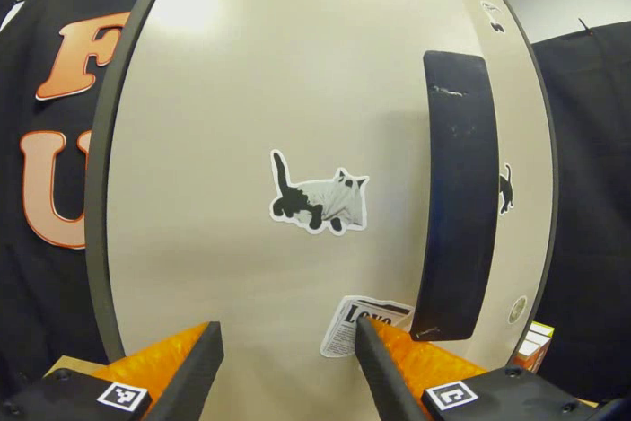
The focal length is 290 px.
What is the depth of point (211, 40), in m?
0.144
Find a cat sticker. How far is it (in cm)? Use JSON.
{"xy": [319, 202], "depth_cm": 14.9}
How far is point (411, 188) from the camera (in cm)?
15.6
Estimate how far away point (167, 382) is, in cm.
8.2
